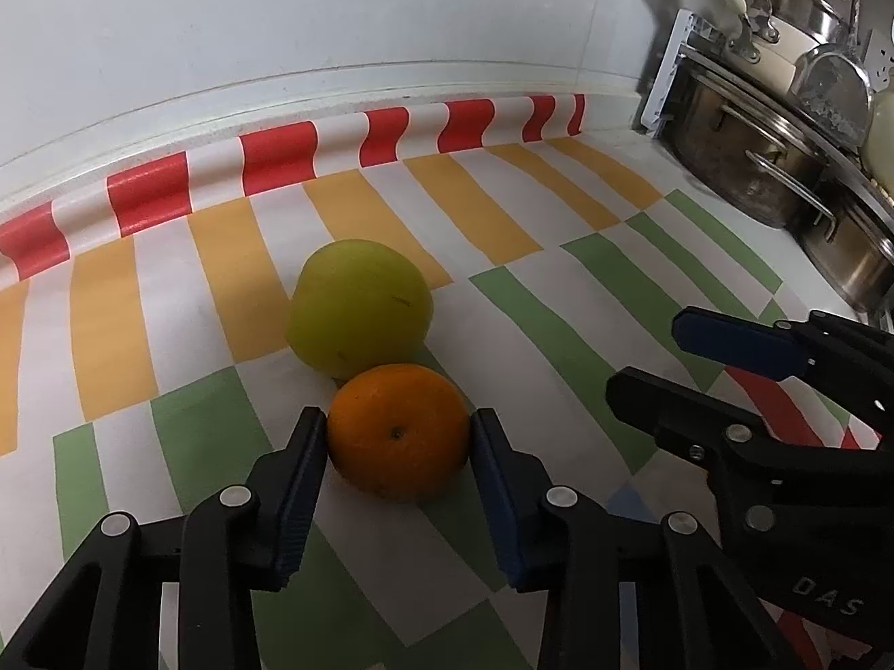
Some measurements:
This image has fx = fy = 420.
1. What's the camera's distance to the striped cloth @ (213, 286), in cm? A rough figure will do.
I'd estimate 17 centimetres.
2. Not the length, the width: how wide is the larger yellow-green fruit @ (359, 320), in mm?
I'd say 44 millimetres.
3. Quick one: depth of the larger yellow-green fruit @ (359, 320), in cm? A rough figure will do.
It's 12 centimetres away.
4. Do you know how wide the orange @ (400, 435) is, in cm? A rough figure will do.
It measures about 4 centimetres.
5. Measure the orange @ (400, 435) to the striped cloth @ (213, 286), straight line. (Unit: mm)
Somewhere around 117 millimetres.
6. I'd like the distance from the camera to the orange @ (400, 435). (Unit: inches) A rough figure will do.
Close to 4 inches.
